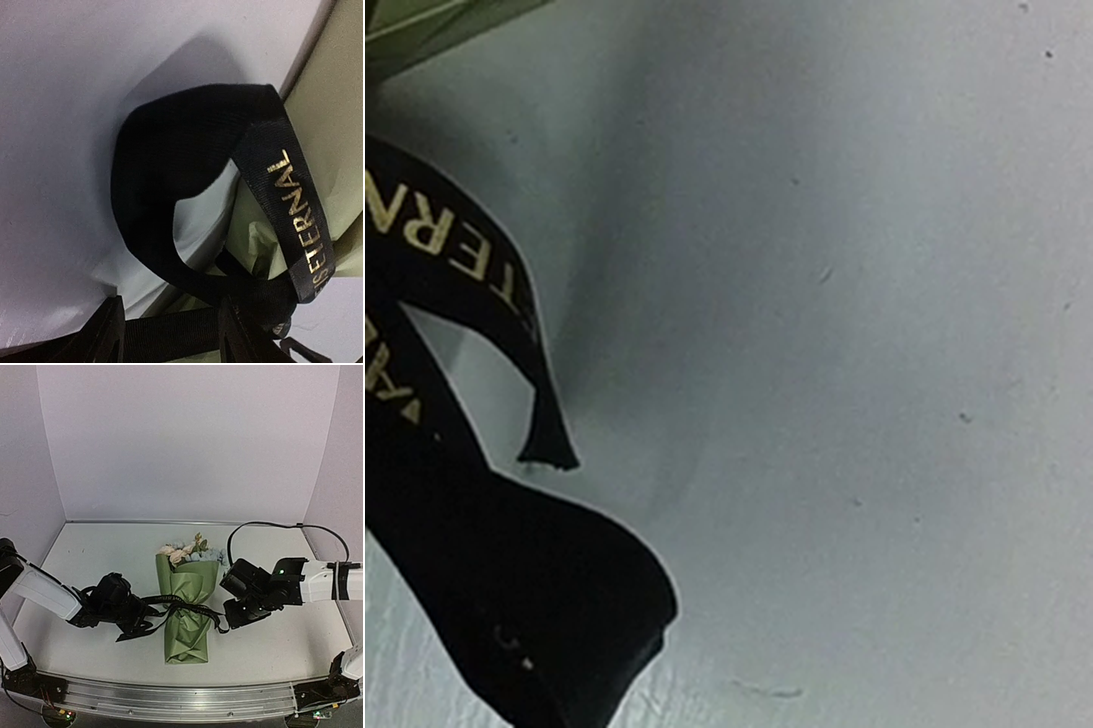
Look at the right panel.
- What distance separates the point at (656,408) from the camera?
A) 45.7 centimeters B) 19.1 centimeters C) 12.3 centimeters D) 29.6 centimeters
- B
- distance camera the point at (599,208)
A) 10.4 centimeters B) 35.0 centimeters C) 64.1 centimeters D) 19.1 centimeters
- D
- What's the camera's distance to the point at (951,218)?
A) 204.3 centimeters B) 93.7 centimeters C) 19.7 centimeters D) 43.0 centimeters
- C
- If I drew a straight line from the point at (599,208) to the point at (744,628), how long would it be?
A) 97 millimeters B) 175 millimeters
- A
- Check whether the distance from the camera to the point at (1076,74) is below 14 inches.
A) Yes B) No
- A
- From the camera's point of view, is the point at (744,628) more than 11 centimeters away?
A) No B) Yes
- B
